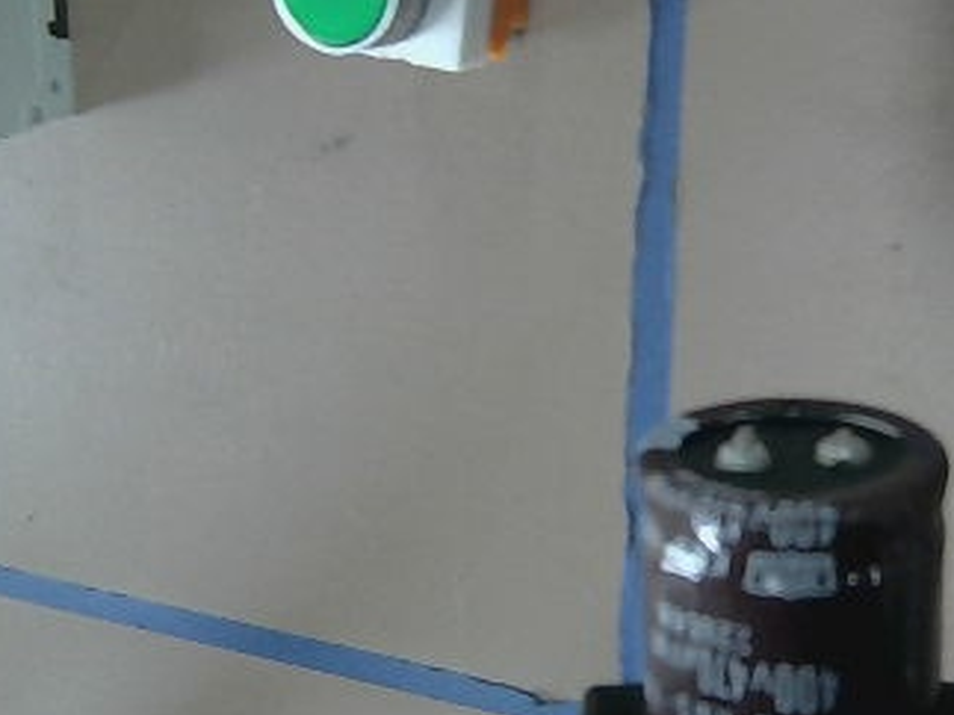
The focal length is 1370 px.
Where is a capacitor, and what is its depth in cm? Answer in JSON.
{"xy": [793, 539], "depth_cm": 11.9}
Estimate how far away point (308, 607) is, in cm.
37.9
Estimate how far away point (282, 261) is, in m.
0.353
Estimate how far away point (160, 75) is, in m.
0.351
